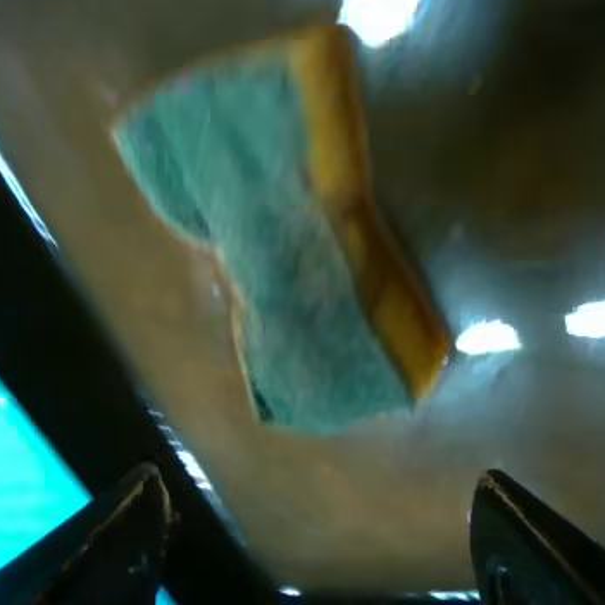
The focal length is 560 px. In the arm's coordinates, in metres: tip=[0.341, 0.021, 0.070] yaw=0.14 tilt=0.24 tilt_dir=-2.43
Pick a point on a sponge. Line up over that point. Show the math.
Sponge: at (286, 243)
Going straight down, the gripper lands at: (356, 335)
Error right in the image ≈ -0.016 m
Error up in the image ≈ 0.021 m
Image right, in the arm's axes = (cos(yaw), sin(yaw)) = (cos(0.14), sin(0.14)) = (0.990, 0.140)
Image up, in the arm's axes = (-sin(yaw), cos(yaw)) = (-0.140, 0.990)
Move = error right × image right + error up × image up = -0.016 × (0.990, 0.140) + 0.021 × (-0.140, 0.990) = (-0.019, 0.019) m
Target = tip + move = (0.341, 0.021) + (-0.019, 0.019) = (0.322, 0.040) m
Distance to move = √((-0.019)² + 0.019²) = 0.027 m
Lined up already (within 0.02 m)? 0.027 ≥ 0.02, so no
